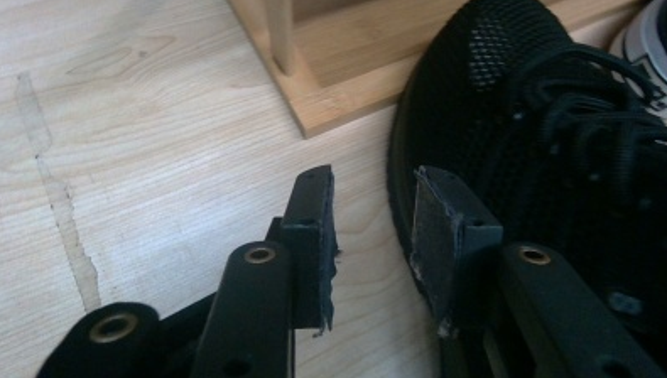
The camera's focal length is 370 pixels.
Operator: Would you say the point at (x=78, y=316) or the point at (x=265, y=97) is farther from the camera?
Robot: point at (x=265, y=97)
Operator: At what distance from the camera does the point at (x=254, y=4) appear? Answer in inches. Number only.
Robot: 8.9
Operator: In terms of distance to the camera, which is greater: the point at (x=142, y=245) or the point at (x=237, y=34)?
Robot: point at (x=237, y=34)
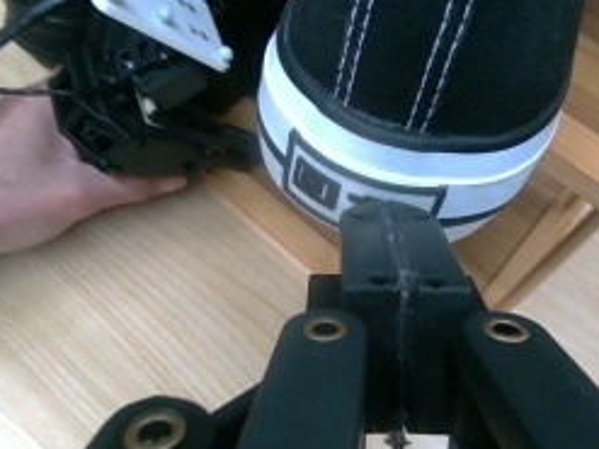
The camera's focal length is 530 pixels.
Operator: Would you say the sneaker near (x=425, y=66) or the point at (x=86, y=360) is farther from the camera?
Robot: point at (x=86, y=360)
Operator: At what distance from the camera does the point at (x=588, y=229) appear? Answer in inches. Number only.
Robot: 8.6
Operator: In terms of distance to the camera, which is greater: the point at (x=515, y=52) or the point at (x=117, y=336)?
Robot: point at (x=117, y=336)
